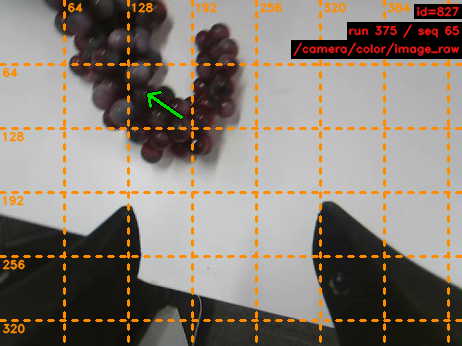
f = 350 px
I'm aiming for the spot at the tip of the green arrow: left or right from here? left
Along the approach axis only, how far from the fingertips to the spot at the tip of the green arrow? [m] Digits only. 0.157
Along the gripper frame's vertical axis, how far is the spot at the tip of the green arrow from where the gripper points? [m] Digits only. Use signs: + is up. 0.009
